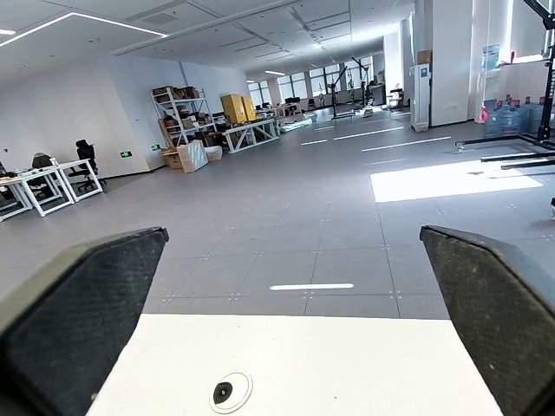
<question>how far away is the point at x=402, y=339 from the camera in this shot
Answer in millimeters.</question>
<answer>390</answer>
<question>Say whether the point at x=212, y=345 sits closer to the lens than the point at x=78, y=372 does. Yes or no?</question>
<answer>No.</answer>
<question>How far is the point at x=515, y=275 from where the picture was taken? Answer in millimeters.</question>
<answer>57</answer>
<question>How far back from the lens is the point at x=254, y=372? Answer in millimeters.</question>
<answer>389</answer>
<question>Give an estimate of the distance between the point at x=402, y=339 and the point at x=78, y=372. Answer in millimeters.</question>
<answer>421</answer>
